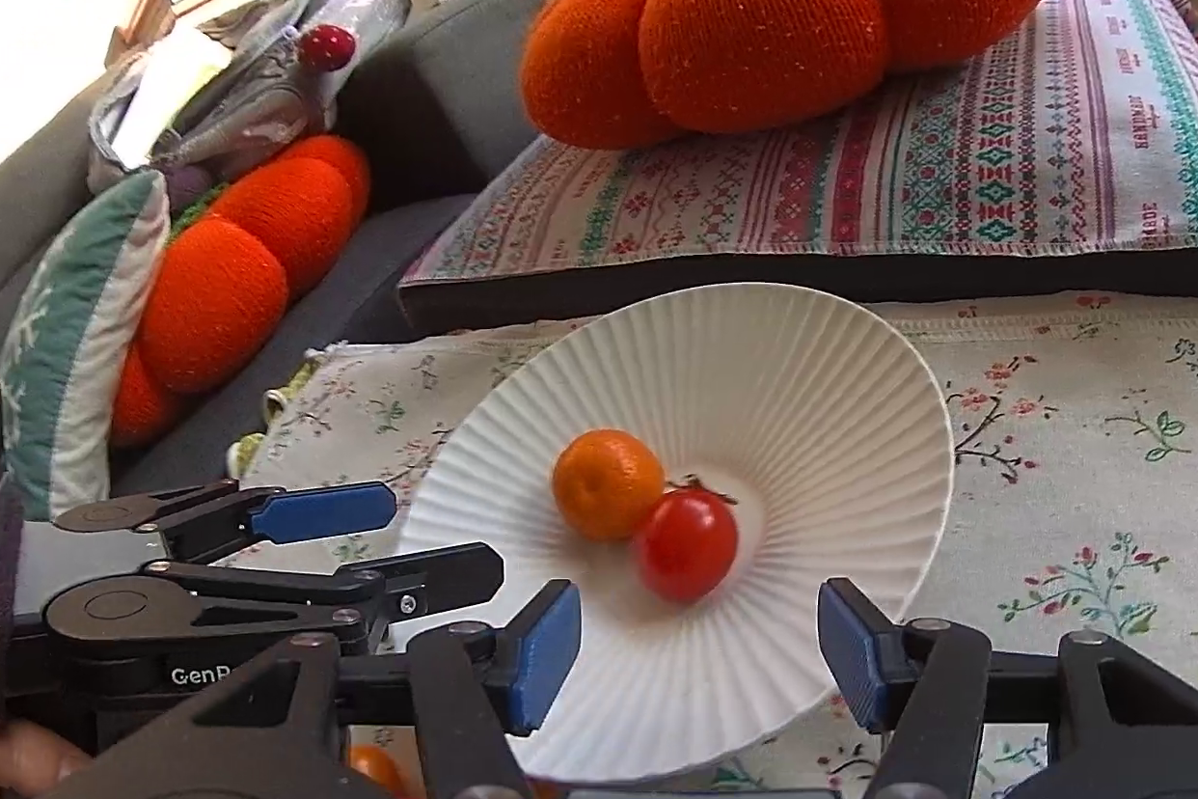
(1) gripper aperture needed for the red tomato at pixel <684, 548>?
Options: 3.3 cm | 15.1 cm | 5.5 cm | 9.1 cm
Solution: 3.3 cm
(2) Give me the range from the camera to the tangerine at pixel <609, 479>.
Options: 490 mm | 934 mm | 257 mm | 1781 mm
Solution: 257 mm
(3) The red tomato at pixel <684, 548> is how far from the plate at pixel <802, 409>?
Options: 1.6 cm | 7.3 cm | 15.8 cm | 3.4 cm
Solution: 7.3 cm
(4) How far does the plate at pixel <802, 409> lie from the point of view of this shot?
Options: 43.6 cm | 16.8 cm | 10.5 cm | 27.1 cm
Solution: 27.1 cm
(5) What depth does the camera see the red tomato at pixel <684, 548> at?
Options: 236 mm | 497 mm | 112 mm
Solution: 236 mm
